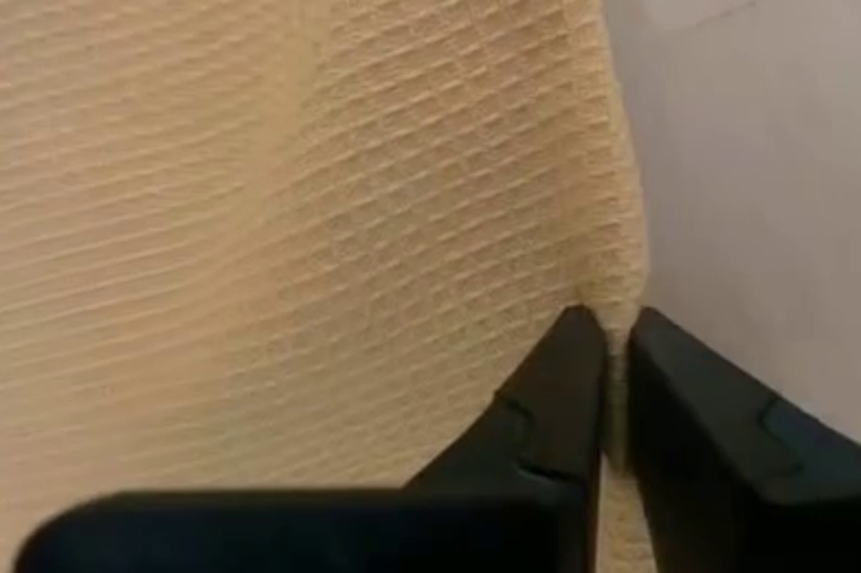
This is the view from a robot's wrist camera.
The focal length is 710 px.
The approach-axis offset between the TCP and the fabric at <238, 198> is 2.5cm.
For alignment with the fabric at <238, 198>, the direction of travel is left.
